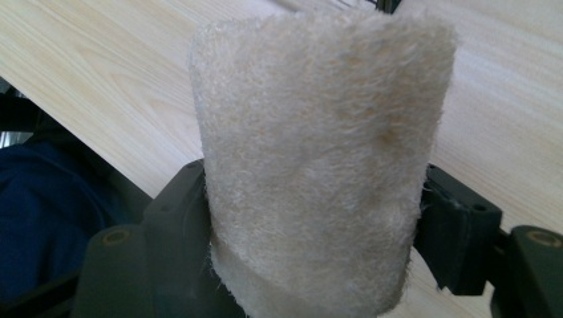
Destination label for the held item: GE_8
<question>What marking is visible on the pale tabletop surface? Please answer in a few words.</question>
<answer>A streaked wood-grain pattern.</answer>
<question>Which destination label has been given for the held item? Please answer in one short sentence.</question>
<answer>The destination label given for the held item is GE_8.</answer>
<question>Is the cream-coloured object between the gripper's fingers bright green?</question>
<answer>No, it is not bright green.</answer>
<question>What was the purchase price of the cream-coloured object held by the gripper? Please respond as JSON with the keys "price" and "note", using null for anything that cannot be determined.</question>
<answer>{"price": null, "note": "The price cannot be determined from the photo."}</answer>
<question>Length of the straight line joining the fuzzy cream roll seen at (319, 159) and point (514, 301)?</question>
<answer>2.1 in.</answer>
